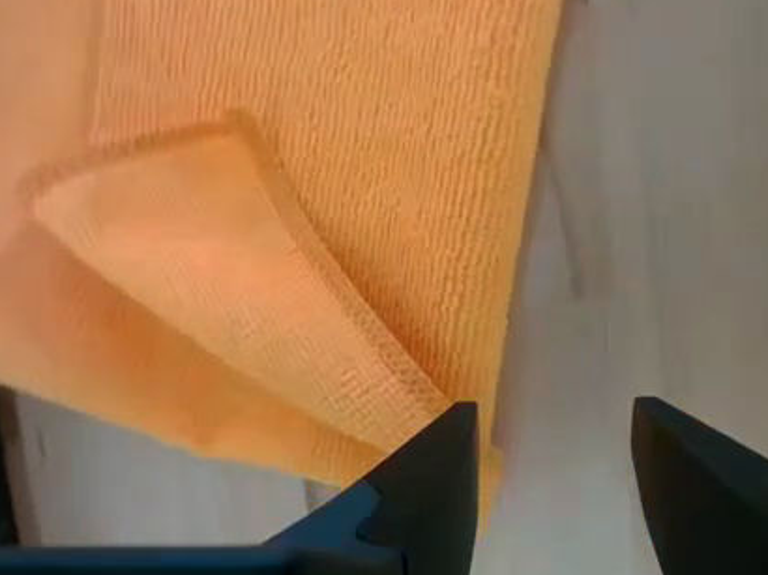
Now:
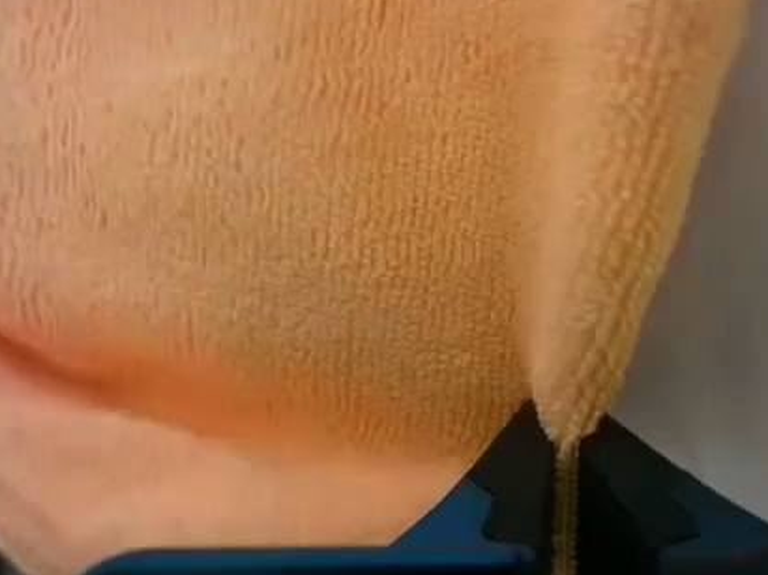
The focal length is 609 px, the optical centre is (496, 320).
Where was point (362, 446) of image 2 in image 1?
hidden
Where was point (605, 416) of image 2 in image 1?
on the gripper
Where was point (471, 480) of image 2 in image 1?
on the gripper
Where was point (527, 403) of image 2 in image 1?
on the gripper
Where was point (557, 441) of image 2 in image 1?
on the gripper
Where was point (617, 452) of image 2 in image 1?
on the gripper
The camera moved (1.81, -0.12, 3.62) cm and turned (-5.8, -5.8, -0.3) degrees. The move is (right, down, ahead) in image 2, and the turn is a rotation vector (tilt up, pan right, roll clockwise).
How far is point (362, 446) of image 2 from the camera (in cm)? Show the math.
Same point in image 1: hidden, so can't triangulate
Estimated depth ~ 12.5 cm
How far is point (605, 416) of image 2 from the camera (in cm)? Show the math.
Same point in image 1: it moves with the camera, so can't triangulate
Estimated depth ~ 9.8 cm
